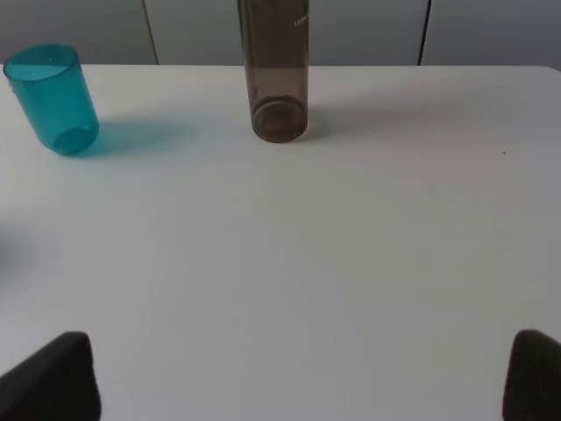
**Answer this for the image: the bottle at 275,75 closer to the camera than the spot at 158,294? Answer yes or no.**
No

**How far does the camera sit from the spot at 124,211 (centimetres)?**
Roughly 43 centimetres

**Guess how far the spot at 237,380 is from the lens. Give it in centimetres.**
Roughly 32 centimetres

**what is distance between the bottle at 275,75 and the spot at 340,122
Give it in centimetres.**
Roughly 9 centimetres

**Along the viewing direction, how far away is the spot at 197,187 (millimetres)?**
Roughly 453 millimetres

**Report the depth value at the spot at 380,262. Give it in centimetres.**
Roughly 39 centimetres

